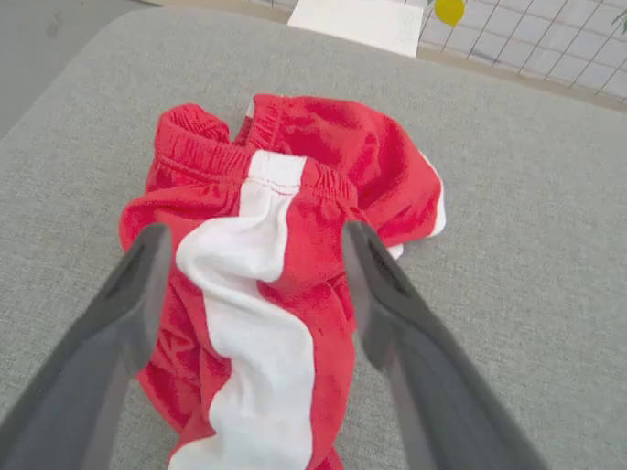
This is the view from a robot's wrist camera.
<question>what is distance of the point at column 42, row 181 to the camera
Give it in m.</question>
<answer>The camera is 0.272 metres from the point at column 42, row 181.</answer>
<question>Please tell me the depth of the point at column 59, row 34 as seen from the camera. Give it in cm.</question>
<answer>About 85.1 centimetres.</answer>
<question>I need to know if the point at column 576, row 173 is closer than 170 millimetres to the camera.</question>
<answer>No.</answer>
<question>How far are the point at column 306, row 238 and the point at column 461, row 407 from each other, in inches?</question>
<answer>Around 4.2 inches, point to point.</answer>
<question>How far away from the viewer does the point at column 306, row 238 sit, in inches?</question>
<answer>Estimated at 6.9 inches.</answer>
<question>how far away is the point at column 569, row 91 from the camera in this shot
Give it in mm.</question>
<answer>Looks like 911 millimetres.</answer>
